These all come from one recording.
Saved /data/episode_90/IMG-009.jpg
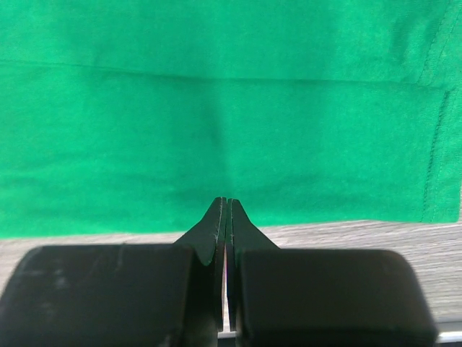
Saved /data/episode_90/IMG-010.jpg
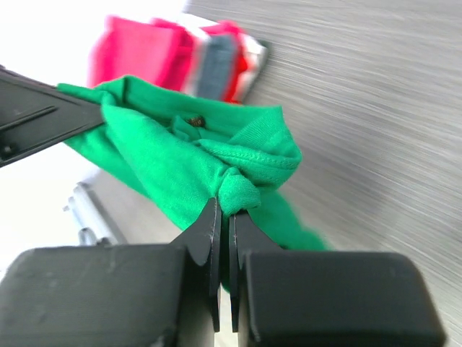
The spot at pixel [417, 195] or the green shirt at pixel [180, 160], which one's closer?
The green shirt at pixel [180, 160]

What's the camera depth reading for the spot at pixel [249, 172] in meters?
Approx. 0.142 m

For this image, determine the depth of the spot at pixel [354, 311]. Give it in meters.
Approx. 0.031 m

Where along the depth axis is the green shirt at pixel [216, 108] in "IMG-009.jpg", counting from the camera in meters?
Approx. 0.157 m

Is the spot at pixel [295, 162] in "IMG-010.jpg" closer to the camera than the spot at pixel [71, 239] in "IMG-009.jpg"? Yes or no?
Yes

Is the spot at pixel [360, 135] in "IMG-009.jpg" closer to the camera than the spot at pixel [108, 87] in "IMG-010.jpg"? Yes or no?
Yes

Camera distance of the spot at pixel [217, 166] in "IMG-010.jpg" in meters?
Approx. 0.143 m

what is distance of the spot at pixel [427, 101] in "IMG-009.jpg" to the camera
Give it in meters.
Approx. 0.155 m

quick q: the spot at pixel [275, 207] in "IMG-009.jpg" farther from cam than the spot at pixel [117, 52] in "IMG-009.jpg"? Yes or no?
Yes

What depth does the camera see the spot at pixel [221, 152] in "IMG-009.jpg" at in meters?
Approx. 0.166 m

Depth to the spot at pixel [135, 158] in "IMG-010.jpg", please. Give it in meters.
Approx. 0.184 m

